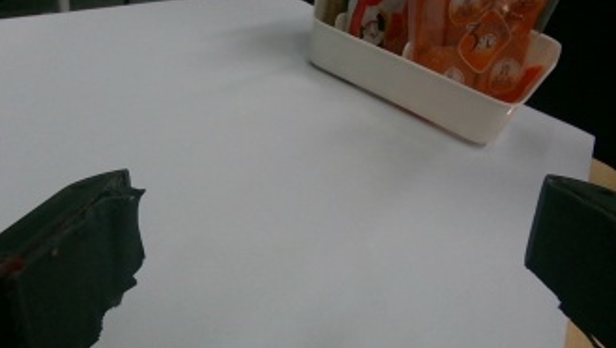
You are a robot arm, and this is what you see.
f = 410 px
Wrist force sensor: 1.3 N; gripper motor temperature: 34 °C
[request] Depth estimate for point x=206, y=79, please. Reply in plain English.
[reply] Its depth is about 366mm.
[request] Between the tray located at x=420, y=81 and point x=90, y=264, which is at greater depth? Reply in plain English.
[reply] The tray located at x=420, y=81, I'd say.
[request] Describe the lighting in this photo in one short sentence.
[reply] The lighting is rather dim, with soft shadows on the white surface.
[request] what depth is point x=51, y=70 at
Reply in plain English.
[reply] Roughly 314mm from the viewpoint.
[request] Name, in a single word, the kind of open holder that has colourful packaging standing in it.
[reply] Tray
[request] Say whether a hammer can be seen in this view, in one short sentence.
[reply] No, there is no hammer in view.
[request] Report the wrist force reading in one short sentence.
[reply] The wrist force sensor reads 1.3 N.
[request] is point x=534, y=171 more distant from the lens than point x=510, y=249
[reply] Yes
